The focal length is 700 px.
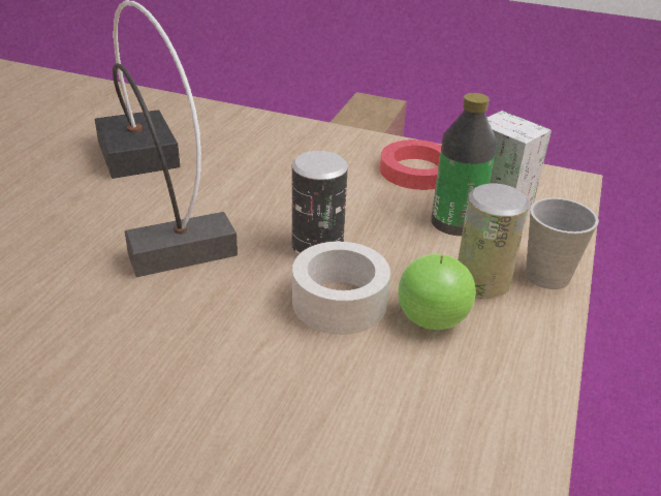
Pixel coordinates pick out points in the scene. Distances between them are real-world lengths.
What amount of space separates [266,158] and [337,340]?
0.421 metres

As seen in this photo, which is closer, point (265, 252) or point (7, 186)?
point (265, 252)

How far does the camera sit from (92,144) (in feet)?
3.630

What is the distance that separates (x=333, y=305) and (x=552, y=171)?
0.518m

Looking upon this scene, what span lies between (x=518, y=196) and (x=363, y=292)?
0.205 meters

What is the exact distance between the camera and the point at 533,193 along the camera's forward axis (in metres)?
0.962

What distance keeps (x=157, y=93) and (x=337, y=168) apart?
59.2cm

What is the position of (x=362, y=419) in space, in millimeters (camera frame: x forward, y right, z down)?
(669, 30, 162)

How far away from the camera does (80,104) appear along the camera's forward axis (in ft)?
4.016

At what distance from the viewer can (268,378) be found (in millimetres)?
707

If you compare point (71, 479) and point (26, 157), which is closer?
point (71, 479)

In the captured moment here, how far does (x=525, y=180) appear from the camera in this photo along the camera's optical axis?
0.925m

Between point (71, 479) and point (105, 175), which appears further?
point (105, 175)

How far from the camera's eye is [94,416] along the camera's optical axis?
659 millimetres

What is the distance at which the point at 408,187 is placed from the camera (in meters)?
1.028

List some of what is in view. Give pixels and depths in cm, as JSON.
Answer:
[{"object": "bottle", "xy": [463, 163], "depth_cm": 87.1}, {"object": "cup", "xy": [557, 246], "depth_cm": 80.0}, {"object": "can", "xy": [318, 199], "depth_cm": 82.0}]

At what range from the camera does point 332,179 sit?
2.651ft

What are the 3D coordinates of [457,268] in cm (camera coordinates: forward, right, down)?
(74.5, 13.4, 2.1)
